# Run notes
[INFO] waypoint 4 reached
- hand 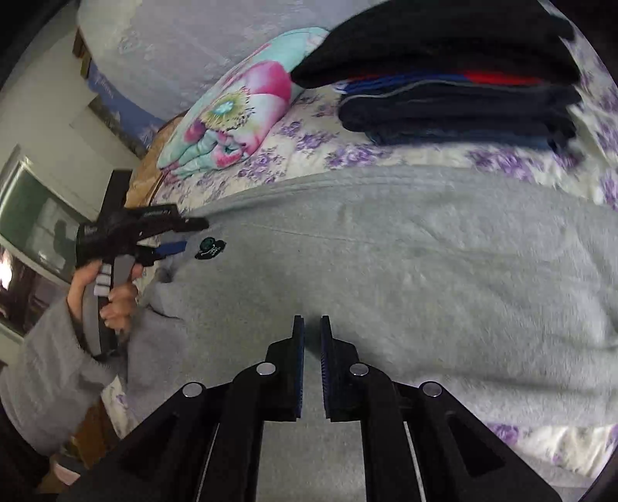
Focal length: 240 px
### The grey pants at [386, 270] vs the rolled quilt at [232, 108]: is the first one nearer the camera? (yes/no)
Yes

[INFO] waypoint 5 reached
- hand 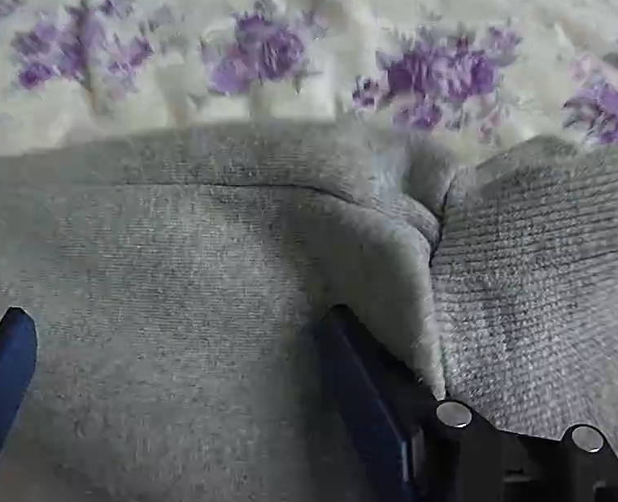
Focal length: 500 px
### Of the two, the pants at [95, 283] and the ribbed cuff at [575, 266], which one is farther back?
The pants

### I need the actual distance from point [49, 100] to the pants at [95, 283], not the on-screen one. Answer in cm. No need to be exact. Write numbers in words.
Eleven centimetres

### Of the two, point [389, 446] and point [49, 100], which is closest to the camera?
Point [389, 446]

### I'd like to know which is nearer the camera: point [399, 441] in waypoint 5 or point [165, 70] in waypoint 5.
Point [399, 441] in waypoint 5

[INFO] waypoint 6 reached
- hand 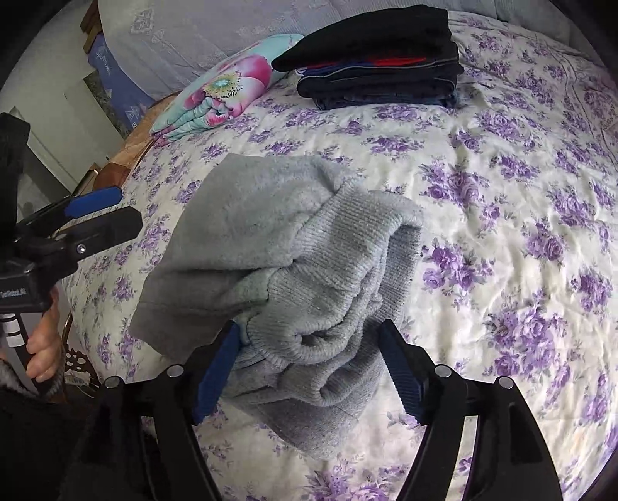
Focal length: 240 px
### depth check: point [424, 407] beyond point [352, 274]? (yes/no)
No

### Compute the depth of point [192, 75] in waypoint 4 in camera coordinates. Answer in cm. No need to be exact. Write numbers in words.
Fifty-seven centimetres

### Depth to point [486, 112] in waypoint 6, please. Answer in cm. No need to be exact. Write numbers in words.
Twenty-two centimetres

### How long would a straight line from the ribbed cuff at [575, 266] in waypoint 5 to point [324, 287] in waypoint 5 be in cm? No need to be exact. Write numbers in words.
Seven centimetres

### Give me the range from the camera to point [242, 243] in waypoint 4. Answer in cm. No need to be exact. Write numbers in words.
Twenty-three centimetres

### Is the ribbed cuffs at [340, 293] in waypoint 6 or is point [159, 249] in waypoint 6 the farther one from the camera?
Point [159, 249] in waypoint 6

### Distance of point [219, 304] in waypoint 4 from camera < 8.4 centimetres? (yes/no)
No

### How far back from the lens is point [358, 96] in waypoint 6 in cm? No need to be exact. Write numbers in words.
Thirty-one centimetres

